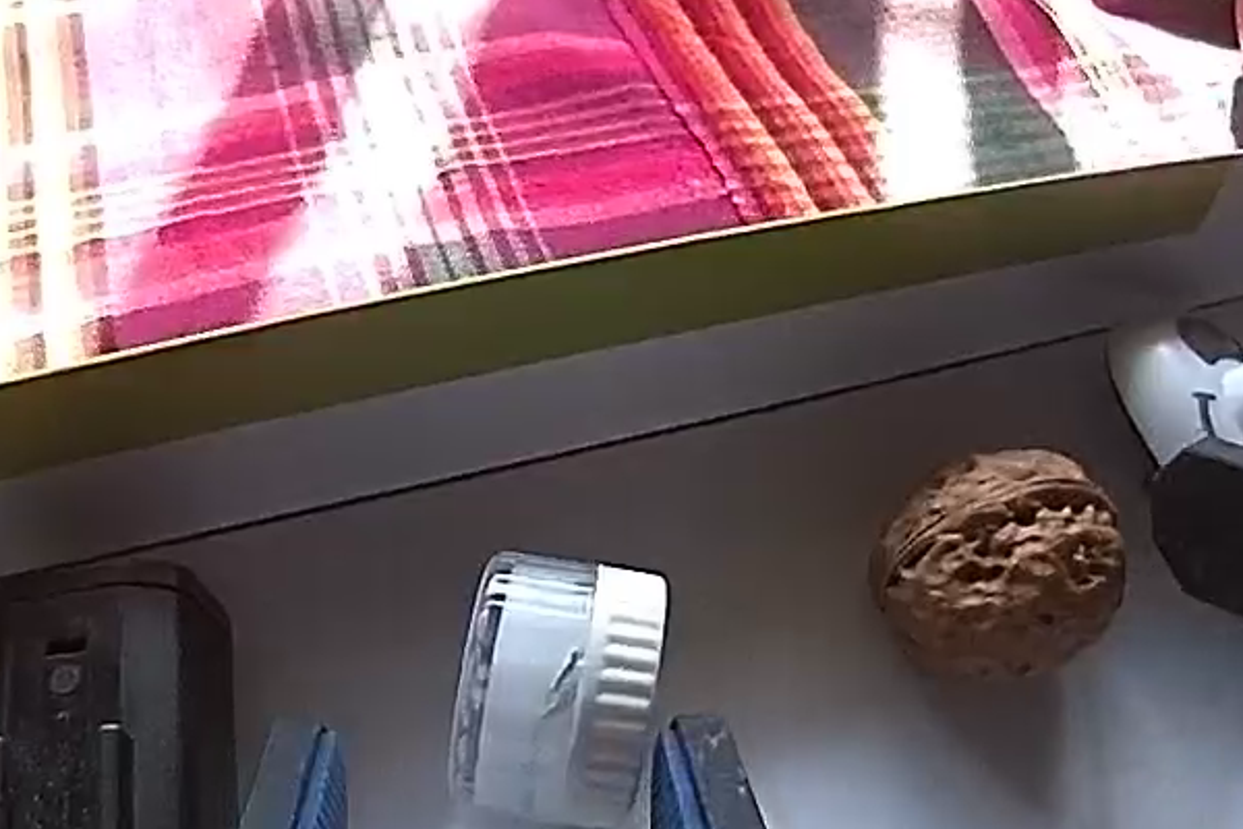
Query: For the walnut to end up at the small white jar, does it shift right or left?
A) left B) right
Result: A
Query: Horizontal position check: is the walnut right or left of the shallow white box at (496, 369) in the image?
A) right B) left
Result: A
Query: In the camera image, is the shallow white box at (496, 369) up or down from the small white jar?
A) up B) down
Result: A
Query: The walnut is the goal: which vertical direction on screen gets the small white jar there?
A) up B) down
Result: A
Query: Given a 0.84 centimeters finger opening, is the small white jar too wide?
A) No B) Yes
Result: B
